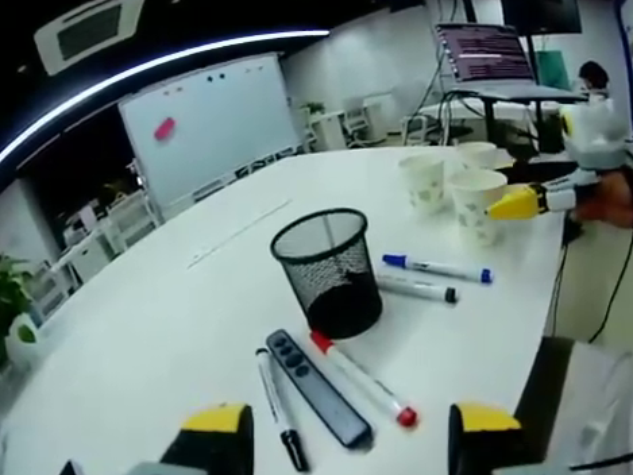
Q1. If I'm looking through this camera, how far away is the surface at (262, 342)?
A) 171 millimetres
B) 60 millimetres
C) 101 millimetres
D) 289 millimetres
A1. D) 289 millimetres

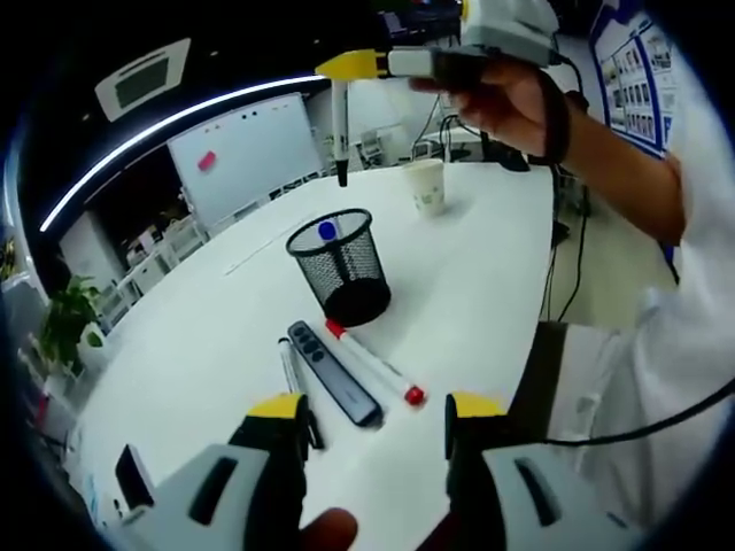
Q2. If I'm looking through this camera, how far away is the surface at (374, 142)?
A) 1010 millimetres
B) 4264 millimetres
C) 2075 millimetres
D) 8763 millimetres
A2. B) 4264 millimetres

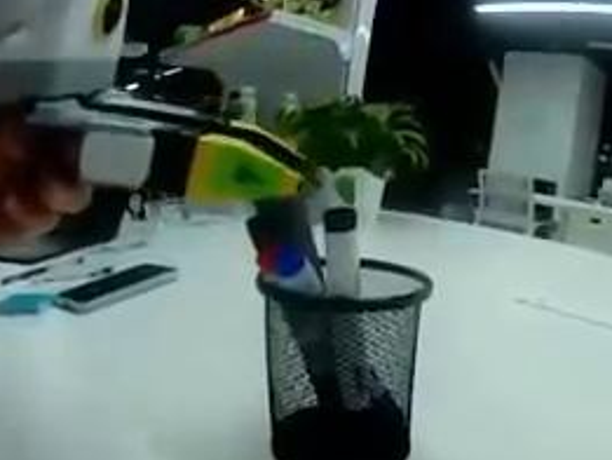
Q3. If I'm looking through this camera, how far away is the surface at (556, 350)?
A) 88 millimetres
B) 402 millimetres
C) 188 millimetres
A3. B) 402 millimetres

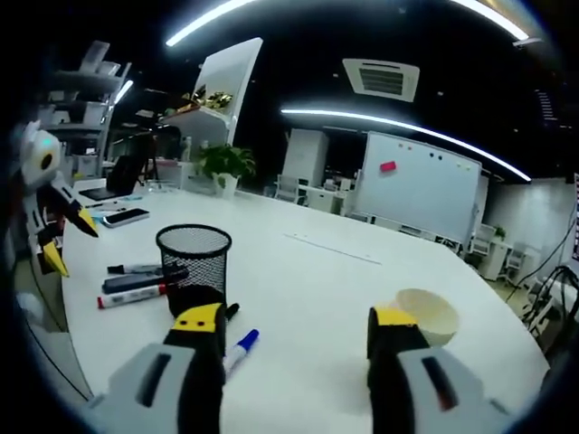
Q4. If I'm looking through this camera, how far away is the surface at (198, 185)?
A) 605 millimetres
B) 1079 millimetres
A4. B) 1079 millimetres

